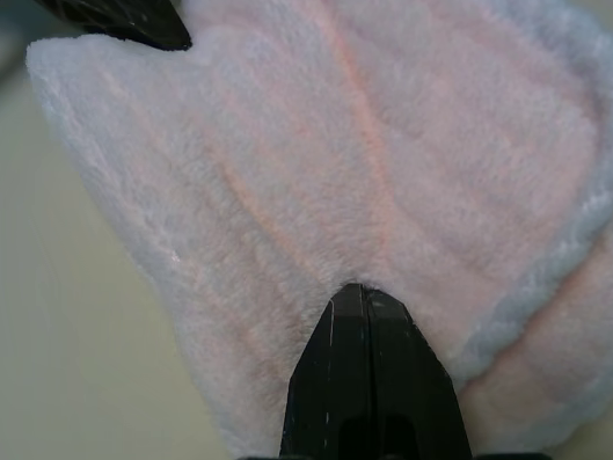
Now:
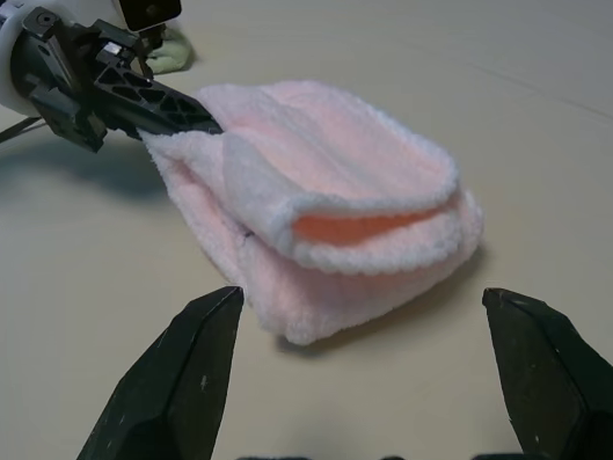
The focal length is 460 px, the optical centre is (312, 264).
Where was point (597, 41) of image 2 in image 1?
out of view
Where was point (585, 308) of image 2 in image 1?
out of view
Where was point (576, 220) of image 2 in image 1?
out of view
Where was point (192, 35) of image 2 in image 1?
out of view
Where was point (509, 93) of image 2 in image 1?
out of view
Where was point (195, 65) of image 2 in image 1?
out of view
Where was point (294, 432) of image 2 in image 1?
hidden
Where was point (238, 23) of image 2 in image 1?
out of view
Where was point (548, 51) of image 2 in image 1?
out of view
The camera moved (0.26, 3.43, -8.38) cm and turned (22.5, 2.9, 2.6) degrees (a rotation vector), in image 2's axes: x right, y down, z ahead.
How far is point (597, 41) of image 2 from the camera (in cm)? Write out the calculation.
In image 1: out of view, so can't triangulate
Depth by eye ≈ 52.8 cm
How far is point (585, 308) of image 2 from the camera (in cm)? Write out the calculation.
In image 1: out of view, so can't triangulate
Depth by eye ≈ 22.9 cm
